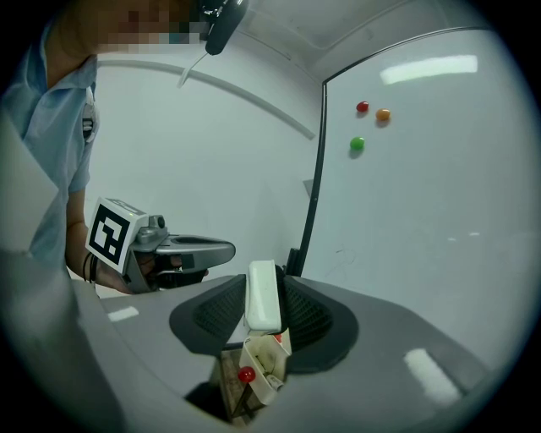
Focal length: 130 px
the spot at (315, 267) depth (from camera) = 224 millimeters
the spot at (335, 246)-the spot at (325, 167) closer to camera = the spot at (335, 246)
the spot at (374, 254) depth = 148 millimeters
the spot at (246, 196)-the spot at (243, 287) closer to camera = the spot at (243, 287)
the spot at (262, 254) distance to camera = 907 millimeters
